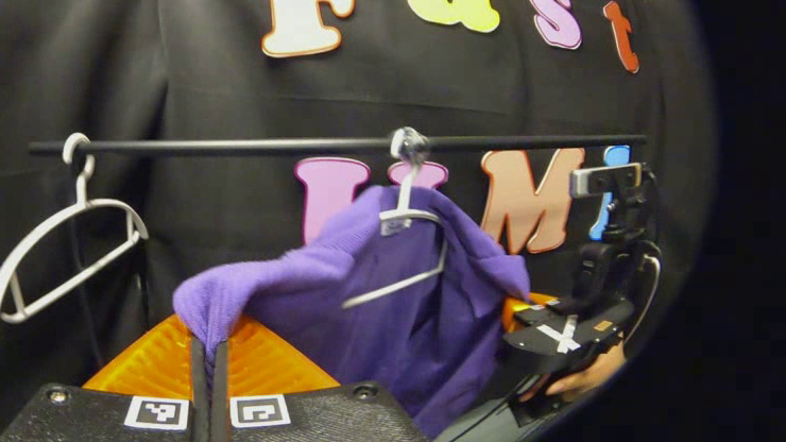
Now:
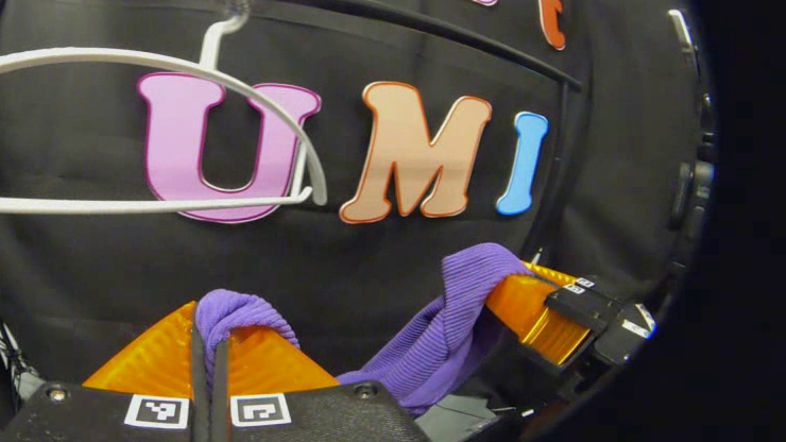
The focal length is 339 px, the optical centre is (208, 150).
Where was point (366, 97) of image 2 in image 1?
[484, 165]
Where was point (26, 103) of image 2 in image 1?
[195, 187]
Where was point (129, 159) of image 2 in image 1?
[289, 232]
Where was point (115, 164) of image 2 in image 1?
[277, 236]
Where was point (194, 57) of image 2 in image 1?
[346, 142]
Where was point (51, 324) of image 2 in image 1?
hidden
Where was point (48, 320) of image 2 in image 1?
hidden
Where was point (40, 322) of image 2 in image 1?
hidden
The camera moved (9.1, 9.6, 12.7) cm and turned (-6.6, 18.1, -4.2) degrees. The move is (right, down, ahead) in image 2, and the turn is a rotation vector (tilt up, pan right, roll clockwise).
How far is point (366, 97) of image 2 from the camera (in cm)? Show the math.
Match in image 1: (484, 165)
Lens distortion: too large to triangulate
Depth by eye: about 50.6 cm
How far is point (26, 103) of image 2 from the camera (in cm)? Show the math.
Match in image 1: (195, 187)
Lens distortion: too large to triangulate
Depth by eye: about 56.2 cm
